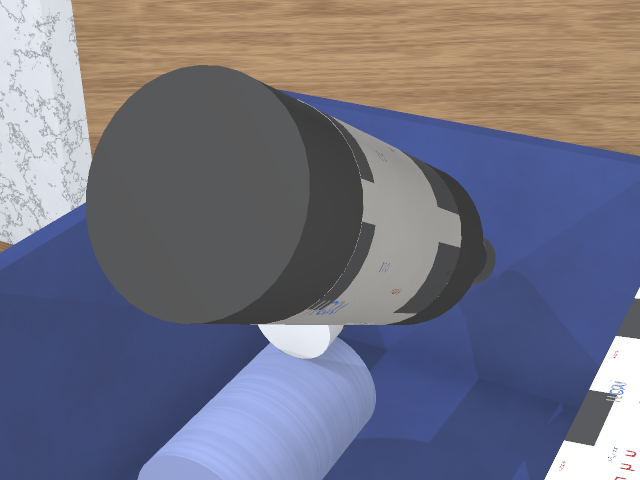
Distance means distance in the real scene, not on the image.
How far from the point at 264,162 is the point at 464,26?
295.0cm

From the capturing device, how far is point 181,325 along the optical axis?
56.3 centimetres

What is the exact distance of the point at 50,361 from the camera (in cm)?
46.7

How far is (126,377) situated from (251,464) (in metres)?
0.133

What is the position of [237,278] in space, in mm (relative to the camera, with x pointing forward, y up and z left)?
(275, -11, 23)

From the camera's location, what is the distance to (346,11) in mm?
3075

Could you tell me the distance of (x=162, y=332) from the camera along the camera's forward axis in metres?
0.547

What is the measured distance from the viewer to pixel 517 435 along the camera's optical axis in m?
0.578

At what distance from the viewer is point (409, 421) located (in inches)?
23.24

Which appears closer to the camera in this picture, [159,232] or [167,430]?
[159,232]

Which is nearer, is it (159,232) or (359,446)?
(159,232)

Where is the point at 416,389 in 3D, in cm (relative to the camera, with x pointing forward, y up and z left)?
(61.8, -9.5, -6.1)

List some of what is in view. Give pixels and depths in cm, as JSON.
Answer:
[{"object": "bottle", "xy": [272, 212], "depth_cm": 27.2}]

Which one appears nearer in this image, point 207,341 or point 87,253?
point 87,253

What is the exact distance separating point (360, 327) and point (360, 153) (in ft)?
1.167

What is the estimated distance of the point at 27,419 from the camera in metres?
0.461

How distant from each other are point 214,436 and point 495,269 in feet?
0.762

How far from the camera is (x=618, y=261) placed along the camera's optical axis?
1.787ft
